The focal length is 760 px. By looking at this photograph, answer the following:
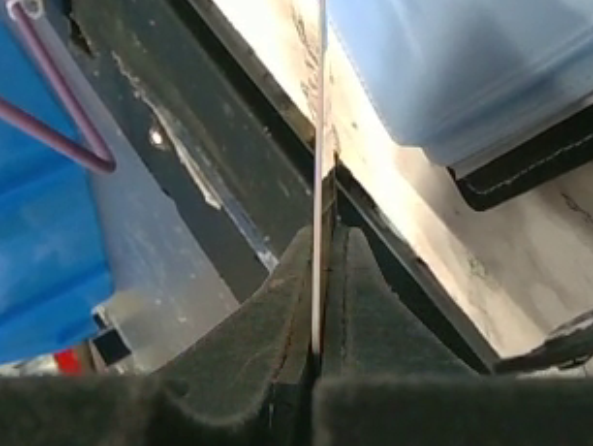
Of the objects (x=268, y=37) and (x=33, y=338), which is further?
(x=33, y=338)

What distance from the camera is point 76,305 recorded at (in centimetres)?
63.8

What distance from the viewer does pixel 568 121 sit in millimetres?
122

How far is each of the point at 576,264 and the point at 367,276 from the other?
0.194 ft

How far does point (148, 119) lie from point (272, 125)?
11.0 cm

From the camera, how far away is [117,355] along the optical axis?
29.66 inches

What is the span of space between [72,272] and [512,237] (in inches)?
19.25

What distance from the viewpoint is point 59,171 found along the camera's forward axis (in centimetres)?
50.1

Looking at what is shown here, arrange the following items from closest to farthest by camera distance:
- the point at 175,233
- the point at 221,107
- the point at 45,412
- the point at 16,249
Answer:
the point at 45,412
the point at 221,107
the point at 175,233
the point at 16,249

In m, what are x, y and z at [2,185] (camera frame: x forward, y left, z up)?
(0.484, 0.180, 0.024)

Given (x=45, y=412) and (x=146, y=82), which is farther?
(x=146, y=82)

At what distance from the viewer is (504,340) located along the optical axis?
0.186 meters

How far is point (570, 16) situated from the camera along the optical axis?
0.348 ft

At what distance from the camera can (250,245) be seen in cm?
30.6

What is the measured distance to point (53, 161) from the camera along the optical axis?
0.497m

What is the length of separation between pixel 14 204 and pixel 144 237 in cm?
9.1

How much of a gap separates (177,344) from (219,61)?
311mm

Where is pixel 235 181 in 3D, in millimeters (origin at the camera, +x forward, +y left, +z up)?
(297, 23, 17)

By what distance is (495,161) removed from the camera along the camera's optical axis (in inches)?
5.70

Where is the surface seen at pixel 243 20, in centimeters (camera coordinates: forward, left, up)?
(22.6, 1.6, 6.1)

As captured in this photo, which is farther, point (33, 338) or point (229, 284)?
point (33, 338)

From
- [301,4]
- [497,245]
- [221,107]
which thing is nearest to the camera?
[497,245]

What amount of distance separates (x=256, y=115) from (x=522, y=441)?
231 millimetres
